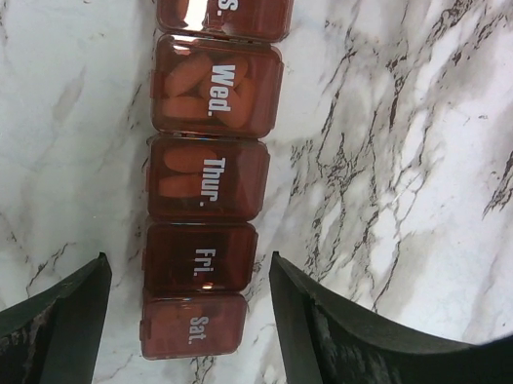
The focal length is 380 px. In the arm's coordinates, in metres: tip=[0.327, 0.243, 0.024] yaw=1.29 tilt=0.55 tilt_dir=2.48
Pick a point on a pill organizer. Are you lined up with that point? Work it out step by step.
Pill organizer: at (182, 326)
Spot straight below the gripper: (187, 268)
Offset right in the picture ≈ -0.004 m
Offset up in the picture ≈ -0.017 m
Picture right, in the arm's axes = (cos(yaw), sin(yaw)) = (cos(1.29), sin(1.29)) = (0.277, 0.961)
Picture up, in the arm's axes = (-sin(yaw), cos(yaw)) = (-0.961, 0.277)
Move = offset right * picture right + offset up * picture up = -0.004 * (0.277, 0.961) + (-0.017) * (-0.961, 0.277) = (0.015, -0.009) m
Goal = tip + move = (0.327, 0.243) + (0.015, -0.009) = (0.342, 0.234) m
Distance to move = sqrt(0.015^2 + (-0.009)^2) = 0.017 m
Lined up (within 0.02 m)? 0.017 < 0.02, so yes
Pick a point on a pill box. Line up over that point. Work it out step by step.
Pill box: at (215, 88)
Spot straight below the gripper: (187, 268)
Offset right in the picture ≈ 0.008 m
Offset up in the picture ≈ 0.067 m
Picture right, in the arm's axes = (cos(yaw), sin(yaw)) = (cos(1.29), sin(1.29)) = (0.277, 0.961)
Picture up, in the arm's axes = (-sin(yaw), cos(yaw)) = (-0.961, 0.277)
Move = offset right * picture right + offset up * picture up = 0.008 * (0.277, 0.961) + 0.067 * (-0.961, 0.277) = (-0.062, 0.026) m
Goal = tip + move = (0.327, 0.243) + (-0.062, 0.026) = (0.265, 0.269) m
Distance to move = sqrt((-0.062)^2 + 0.026^2) = 0.067 m
Already lined up (within 0.02 m)? 0.067 >= 0.02, so no
